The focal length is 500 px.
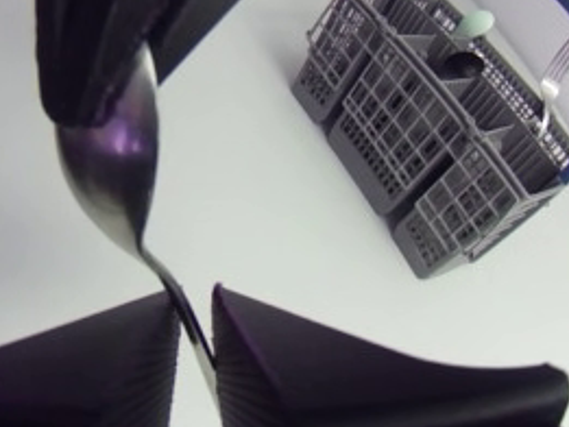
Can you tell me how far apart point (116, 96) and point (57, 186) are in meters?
0.258

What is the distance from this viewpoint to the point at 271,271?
32.7 cm

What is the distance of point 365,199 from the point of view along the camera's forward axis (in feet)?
1.332

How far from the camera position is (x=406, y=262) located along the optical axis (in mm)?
385

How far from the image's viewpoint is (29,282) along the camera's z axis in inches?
9.82

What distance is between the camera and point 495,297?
41.0cm

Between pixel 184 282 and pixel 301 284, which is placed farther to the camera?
pixel 301 284

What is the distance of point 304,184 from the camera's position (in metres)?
0.384

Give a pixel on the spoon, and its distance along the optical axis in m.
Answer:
[105, 160], 0.066 m

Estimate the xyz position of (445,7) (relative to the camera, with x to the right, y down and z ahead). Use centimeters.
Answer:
(16.5, -19.6, 44.1)

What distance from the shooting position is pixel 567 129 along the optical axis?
0.731 meters

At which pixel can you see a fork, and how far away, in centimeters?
[563, 62], 37.9 centimeters

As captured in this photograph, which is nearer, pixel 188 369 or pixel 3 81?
pixel 188 369

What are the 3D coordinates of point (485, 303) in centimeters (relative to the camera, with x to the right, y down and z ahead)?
(17.4, 7.9, 39.9)

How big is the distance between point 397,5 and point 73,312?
355 millimetres

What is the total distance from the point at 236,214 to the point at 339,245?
3.16 inches

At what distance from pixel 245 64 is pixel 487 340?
0.323 metres

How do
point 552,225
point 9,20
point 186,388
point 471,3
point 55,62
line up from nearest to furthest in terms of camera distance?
point 55,62 < point 186,388 < point 9,20 < point 552,225 < point 471,3

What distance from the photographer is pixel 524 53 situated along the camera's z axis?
807 mm
